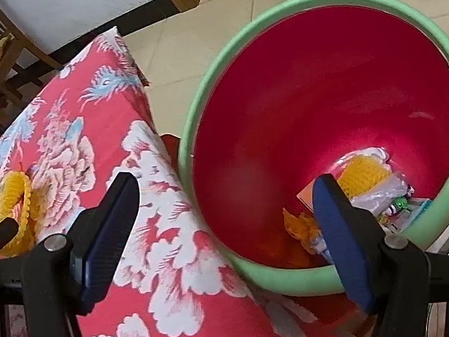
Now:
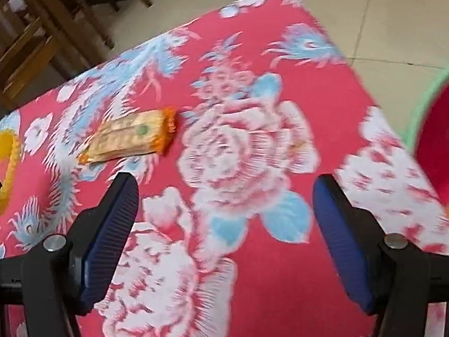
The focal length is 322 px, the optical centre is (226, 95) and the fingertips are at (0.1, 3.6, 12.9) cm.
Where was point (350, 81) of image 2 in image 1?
[125, 105]
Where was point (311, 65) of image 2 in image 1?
[103, 100]
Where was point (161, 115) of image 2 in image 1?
[18, 173]
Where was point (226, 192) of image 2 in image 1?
[49, 218]
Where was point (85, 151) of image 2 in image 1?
out of view
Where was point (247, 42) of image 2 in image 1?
[70, 95]
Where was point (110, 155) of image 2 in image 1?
out of view
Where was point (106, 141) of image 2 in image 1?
out of view
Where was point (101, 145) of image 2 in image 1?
out of view
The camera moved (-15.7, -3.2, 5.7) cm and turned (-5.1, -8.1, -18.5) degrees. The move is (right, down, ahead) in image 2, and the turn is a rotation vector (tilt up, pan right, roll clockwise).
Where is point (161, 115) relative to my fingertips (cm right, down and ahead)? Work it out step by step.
In image 1: (18, 173)
Lens distortion: too large to triangulate
Depth by eye ≈ 28.9 cm
Right of the camera ≈ -6.0 cm
Down from the camera ≈ 1.8 cm
From the fingertips = (right, down, depth) - fingertips = (-6.0, 1.8, 28.9) - (0.1, 3.6, 12.9) = (-6.1, -1.8, 16.0) cm
Would closing now pinch that exact spot? no
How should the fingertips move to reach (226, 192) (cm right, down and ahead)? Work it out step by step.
In image 1: (49, 218)
Lens distortion: too large to triangulate
Depth by eye ≈ 23.4 cm
Right of the camera ≈ 0.0 cm
Down from the camera ≈ 7.2 cm
From the fingertips = (right, down, depth) - fingertips = (0.0, 7.2, 23.4) - (0.1, 3.6, 12.9) = (-0.1, 3.6, 10.5) cm
Would closing now pinch that exact spot? no
